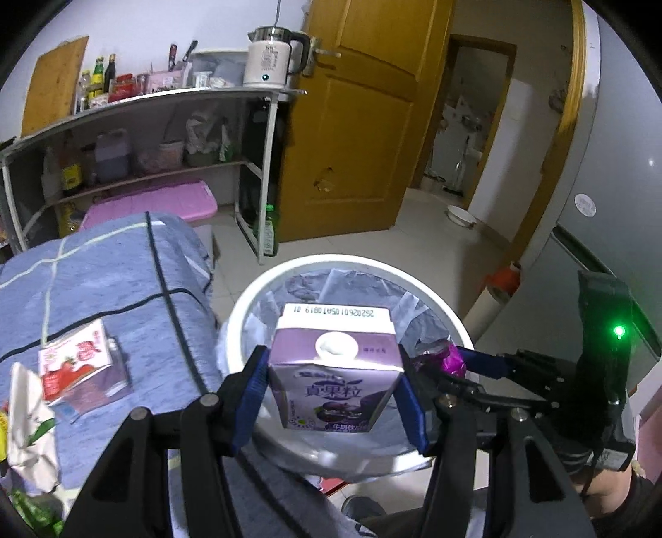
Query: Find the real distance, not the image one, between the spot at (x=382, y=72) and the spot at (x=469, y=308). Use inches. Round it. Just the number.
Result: 48
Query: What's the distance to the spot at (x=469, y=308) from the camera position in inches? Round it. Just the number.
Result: 45
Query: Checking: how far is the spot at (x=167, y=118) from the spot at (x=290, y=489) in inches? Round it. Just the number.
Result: 51
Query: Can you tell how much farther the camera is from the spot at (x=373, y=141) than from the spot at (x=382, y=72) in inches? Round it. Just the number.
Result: 10
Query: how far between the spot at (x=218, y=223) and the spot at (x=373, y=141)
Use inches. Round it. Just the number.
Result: 36
